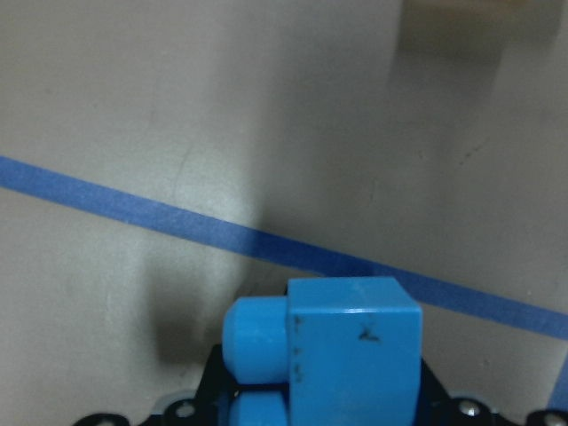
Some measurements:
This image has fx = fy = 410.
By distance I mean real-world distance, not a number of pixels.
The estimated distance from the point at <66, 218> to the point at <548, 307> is 0.18 m.
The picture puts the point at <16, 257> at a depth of 0.14 m.
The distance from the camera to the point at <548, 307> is 0.16 m.
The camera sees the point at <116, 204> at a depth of 0.14 m.
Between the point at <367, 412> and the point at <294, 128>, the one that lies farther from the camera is the point at <294, 128>.
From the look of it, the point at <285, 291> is 0.15 m from the camera.
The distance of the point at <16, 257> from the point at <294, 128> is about 0.10 m.
